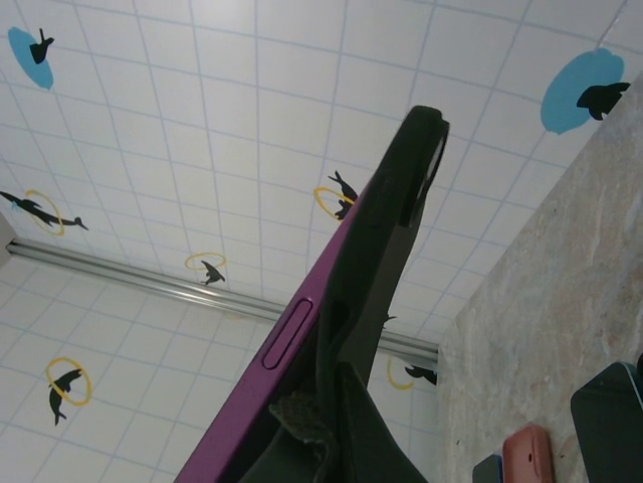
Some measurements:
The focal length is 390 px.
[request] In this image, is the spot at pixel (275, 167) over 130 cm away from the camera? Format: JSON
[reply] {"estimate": false}
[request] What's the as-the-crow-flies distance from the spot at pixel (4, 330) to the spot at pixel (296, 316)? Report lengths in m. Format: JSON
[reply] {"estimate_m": 0.929}
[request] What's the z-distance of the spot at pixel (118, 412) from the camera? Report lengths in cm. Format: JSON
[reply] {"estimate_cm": 69.8}
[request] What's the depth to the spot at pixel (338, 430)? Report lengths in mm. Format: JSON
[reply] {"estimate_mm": 71}
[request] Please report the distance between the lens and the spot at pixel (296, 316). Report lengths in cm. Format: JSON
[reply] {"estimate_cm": 9.1}
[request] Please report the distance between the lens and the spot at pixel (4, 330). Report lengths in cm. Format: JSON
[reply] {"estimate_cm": 76.2}
